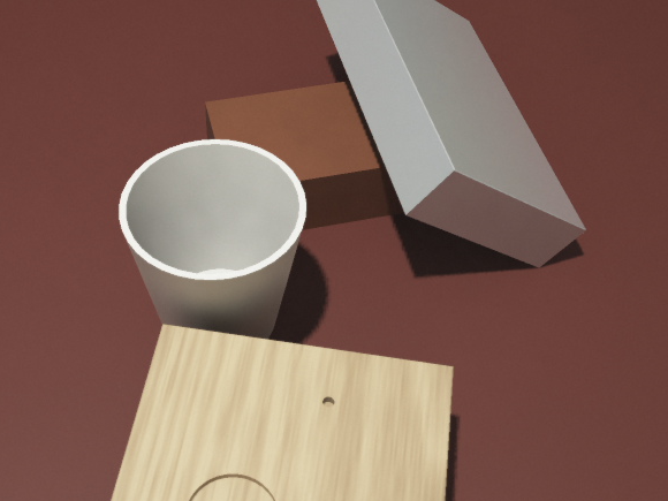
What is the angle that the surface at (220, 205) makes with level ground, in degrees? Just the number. 81
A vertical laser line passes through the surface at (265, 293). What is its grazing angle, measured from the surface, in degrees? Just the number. 9
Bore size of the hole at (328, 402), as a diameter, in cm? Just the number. 0.5
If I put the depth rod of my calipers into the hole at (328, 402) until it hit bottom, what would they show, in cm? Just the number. 0.4
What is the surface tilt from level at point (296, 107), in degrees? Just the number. 0
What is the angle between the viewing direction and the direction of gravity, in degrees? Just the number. 39
